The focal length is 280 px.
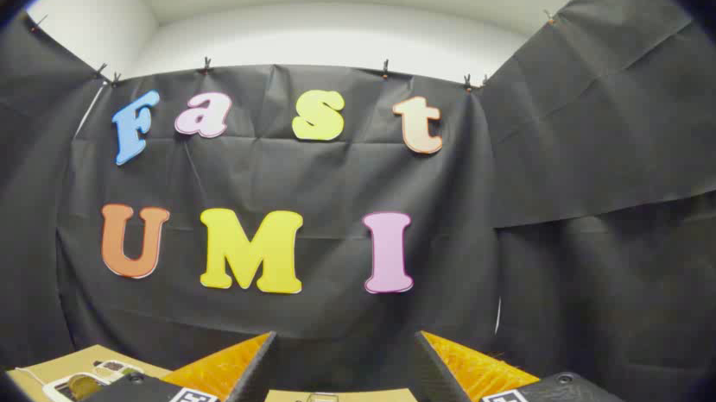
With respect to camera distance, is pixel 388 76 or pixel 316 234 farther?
pixel 388 76

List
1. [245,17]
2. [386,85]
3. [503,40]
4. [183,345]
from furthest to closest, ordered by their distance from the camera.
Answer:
[503,40] > [245,17] > [386,85] > [183,345]

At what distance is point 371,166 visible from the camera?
3.239 feet

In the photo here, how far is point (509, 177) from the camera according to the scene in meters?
0.879

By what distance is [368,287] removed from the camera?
2.848ft

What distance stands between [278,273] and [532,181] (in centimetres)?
89.8

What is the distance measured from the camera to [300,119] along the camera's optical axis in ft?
3.266

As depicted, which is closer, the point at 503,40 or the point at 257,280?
the point at 257,280

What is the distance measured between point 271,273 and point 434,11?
232.4 centimetres

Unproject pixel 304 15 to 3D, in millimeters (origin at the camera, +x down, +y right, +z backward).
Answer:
(-1469, -356, -1454)

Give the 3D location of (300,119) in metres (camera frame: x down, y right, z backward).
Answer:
(-0.355, -0.213, -0.996)

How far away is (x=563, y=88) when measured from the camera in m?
0.606

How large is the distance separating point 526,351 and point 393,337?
1.549 feet

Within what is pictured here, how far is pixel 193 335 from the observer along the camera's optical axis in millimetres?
738

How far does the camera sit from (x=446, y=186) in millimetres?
968

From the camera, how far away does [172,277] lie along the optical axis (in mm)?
789

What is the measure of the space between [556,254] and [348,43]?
159.4 cm

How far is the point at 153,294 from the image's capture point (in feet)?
2.443

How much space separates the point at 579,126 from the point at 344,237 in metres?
0.851

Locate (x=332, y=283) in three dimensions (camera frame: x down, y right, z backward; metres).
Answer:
(0.307, -0.081, -0.867)

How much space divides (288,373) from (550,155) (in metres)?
1.181

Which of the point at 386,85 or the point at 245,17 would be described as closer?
the point at 386,85

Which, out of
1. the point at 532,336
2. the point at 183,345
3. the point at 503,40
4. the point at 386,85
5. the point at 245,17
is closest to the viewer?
the point at 532,336
